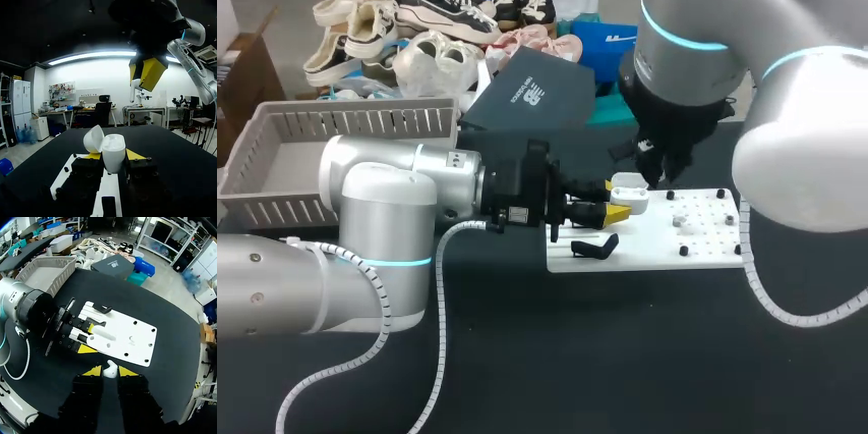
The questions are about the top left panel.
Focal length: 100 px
Input: Checking: how far is the lid at (x=94, y=137) from the white earbud case at (x=114, y=154), in feet?
Output: 0.1
Input: Which is nearer to us in this shot, the spot at pixel (x=91, y=76) or the lid at (x=94, y=137)?
Output: lid at (x=94, y=137)
Input: The white earbud case at (x=114, y=154) is how far from the camera, in feet?
Output: 0.3
Input: Looking at this photo, is the spot at pixel (x=82, y=130) farther from the camera than the spot at pixel (x=45, y=138)?
Output: No
Input: I'm trying to figure out if the spot at pixel (x=183, y=135) or the spot at pixel (x=57, y=134) is closer to the camera. Which?
Output: spot at pixel (x=183, y=135)
Input: How far does the camera sit from the spot at pixel (x=90, y=73), in feet?
Output: 10.1
Input: Tell me the distance between the spot at pixel (x=183, y=135) and the spot at pixel (x=170, y=91). Give it in feet.
Output: 5.7
Input: Depth reading at the spot at pixel (x=170, y=91), in feet?
Output: 9.6
